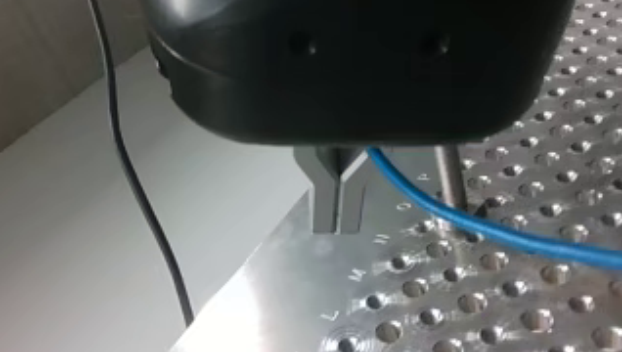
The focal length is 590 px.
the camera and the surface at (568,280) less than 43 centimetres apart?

yes

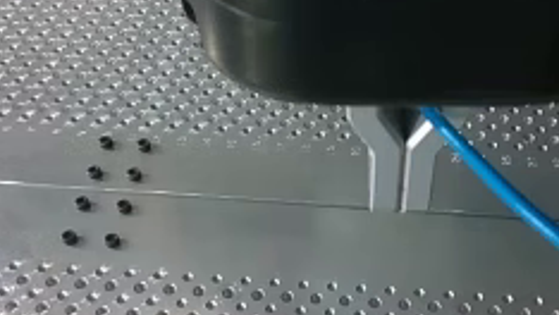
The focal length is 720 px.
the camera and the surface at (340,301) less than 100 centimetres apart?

yes

